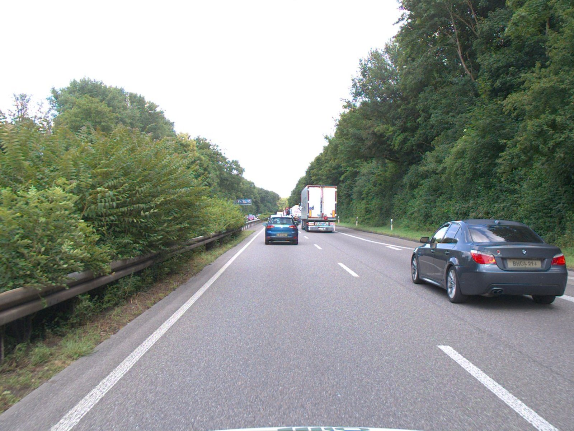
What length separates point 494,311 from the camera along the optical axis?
30.6 feet

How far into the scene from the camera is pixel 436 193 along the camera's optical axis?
1720 inches

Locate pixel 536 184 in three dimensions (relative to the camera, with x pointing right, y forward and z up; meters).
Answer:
(11.47, 26.54, 1.36)

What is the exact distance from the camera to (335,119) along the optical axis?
58.3 m

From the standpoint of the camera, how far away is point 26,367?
18.9 ft

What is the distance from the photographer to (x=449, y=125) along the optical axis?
39063 millimetres

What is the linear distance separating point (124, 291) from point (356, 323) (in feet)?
12.9

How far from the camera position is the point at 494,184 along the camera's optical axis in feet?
104

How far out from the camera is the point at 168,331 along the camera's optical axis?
763 cm

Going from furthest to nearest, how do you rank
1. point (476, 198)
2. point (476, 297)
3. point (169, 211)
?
point (476, 198) → point (169, 211) → point (476, 297)

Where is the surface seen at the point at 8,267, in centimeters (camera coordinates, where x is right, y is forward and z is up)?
(-289, 605, -52)

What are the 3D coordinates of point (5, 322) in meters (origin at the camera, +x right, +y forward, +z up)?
(-2.66, 5.51, -0.96)

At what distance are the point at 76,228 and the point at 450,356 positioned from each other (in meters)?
4.51

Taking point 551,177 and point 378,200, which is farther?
point 378,200

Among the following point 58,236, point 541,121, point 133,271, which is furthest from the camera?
point 541,121

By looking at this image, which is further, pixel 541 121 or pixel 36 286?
pixel 541 121

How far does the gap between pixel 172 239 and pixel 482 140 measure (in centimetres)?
2191

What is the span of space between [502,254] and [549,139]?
1348cm

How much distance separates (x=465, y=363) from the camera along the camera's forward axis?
6.12 metres

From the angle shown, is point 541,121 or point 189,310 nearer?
point 189,310

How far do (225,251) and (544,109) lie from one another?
1316 cm

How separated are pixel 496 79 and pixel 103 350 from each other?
32543mm

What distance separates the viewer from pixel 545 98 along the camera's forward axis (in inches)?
819
